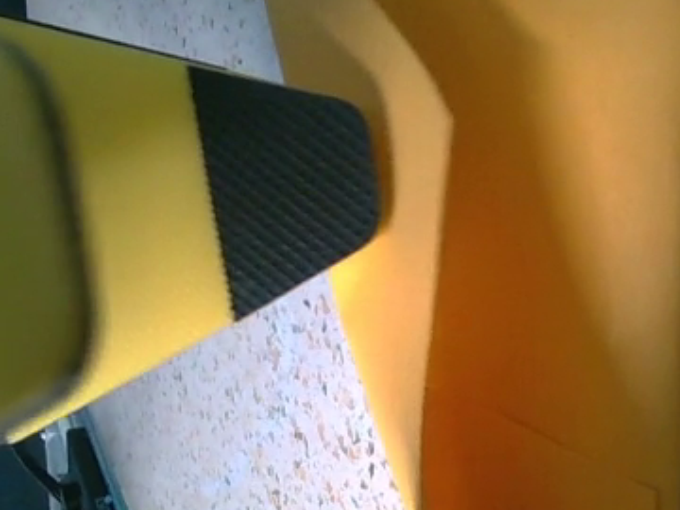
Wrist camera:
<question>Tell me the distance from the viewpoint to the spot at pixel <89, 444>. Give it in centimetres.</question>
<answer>44.0</answer>
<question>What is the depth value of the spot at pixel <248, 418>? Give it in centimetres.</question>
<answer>18.6</answer>
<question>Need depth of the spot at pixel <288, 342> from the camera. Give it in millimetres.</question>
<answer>159</answer>
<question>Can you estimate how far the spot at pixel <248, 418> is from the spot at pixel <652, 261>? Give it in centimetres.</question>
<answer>13.5</answer>
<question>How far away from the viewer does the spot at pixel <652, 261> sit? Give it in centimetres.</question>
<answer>6.9</answer>
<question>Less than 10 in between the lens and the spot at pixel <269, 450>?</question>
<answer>yes</answer>
